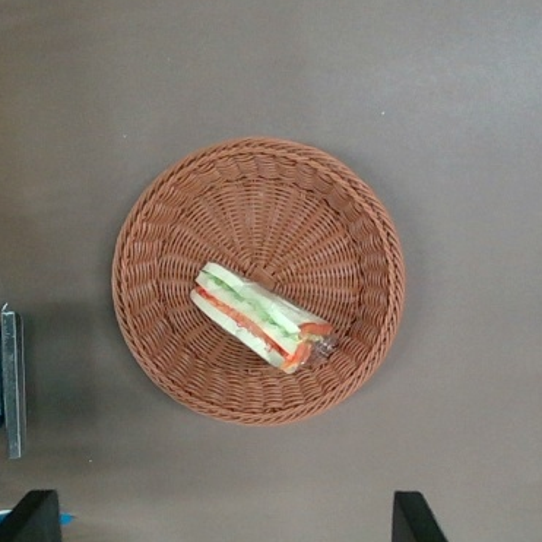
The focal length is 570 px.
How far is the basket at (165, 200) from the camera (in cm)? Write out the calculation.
Real size ≈ 29.5 cm
Edge pixels: (117, 321), (399, 244)
Apparent size = √((399 - 117)² + (321 - 244)²) = 292 px
Distance = focal length · real size / apparent size = 570 · 29.5 / 292 = 57.6 cm
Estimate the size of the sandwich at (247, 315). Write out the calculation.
Real size ≈ 15.6 cm
Edge pixels: (198, 289), (323, 356)
Apparent size = √((323 - 198)² + (356 - 289)²) = 142 px
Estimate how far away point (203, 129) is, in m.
0.583
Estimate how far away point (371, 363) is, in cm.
58.4
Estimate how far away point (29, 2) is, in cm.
55.7
